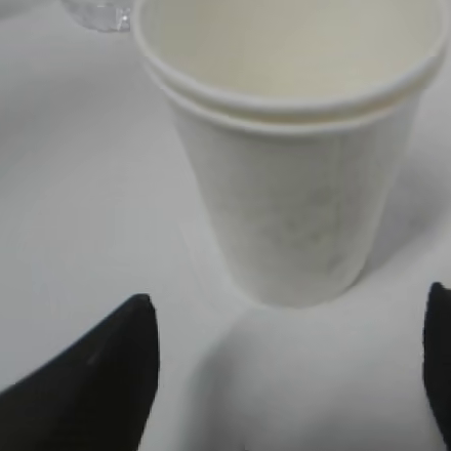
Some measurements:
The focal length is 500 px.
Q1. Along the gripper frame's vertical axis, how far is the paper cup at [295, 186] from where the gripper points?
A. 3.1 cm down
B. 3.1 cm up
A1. B.

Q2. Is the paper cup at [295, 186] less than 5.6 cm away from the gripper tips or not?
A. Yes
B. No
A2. A.

